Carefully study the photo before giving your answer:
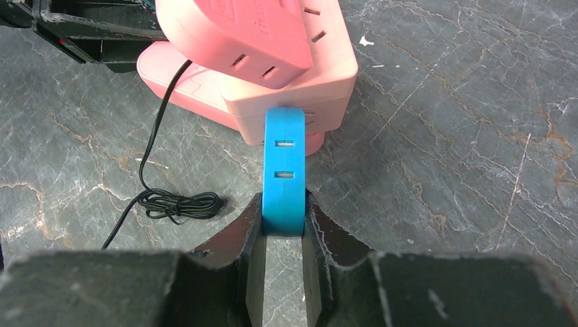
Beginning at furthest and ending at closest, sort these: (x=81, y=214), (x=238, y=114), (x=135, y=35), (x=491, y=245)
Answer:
(x=81, y=214) > (x=135, y=35) > (x=491, y=245) > (x=238, y=114)

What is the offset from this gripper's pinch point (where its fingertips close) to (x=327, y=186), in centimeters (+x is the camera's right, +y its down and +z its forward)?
(2.9, -0.2, 5.0)

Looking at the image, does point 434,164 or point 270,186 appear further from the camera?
point 434,164

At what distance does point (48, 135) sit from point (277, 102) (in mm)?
262

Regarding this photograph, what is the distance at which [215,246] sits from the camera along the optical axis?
3.11 inches

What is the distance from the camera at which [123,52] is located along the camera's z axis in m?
0.226

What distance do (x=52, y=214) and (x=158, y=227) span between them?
0.107 meters

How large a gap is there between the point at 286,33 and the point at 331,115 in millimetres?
51

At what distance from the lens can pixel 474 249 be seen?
0.560ft

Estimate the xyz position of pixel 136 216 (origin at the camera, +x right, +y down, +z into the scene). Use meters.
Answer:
(-0.118, 0.041, 0.230)

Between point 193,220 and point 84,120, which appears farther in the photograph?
point 84,120

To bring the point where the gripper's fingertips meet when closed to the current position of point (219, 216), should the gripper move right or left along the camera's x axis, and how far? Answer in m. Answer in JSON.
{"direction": "left", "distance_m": 0.047}

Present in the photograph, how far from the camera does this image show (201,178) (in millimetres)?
223

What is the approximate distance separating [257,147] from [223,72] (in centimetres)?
11.9

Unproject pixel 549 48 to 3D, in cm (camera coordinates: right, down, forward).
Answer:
(16.6, -7.3, 18.5)

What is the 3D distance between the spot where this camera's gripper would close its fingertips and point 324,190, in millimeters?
57

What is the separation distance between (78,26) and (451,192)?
253mm

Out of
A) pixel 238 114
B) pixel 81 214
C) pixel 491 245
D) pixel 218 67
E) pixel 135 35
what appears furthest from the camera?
pixel 81 214

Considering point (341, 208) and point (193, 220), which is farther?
point (193, 220)

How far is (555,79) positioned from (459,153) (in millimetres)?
73

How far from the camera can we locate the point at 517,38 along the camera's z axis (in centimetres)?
19.1

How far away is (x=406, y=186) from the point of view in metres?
0.188

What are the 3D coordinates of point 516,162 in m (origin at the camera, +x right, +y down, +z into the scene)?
(0.138, -0.001, 0.176)

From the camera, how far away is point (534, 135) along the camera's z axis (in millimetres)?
177

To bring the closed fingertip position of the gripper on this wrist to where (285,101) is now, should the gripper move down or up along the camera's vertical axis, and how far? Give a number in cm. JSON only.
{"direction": "up", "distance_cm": 4.4}

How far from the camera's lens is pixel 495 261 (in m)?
0.033

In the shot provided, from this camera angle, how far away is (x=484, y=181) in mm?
177
